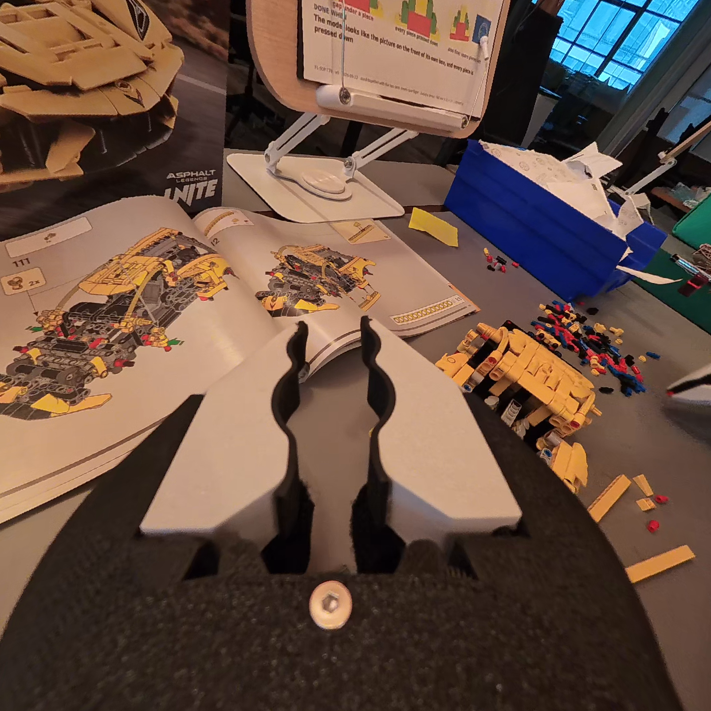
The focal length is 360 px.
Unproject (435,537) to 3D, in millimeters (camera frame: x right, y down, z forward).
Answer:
(14, 33, 67)

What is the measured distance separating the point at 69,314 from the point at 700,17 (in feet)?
26.330

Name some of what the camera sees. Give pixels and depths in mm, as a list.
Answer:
- half-built car [527, 384]: 243 mm

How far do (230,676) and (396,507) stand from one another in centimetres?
3.8

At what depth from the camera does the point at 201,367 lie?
0.208 meters

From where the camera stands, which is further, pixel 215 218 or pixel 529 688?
pixel 215 218

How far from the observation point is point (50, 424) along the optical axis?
0.178 metres

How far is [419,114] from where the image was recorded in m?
0.379

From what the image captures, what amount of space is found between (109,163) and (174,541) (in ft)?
1.027

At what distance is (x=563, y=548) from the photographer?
0.062m

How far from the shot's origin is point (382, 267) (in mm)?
411

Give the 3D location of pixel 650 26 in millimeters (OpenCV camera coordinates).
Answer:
(3994, -4490, 5071)

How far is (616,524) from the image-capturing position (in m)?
0.279

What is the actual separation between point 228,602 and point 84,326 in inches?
8.99

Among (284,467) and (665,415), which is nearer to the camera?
(284,467)

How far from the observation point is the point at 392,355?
11.0 centimetres

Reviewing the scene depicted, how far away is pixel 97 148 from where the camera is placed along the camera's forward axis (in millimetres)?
252
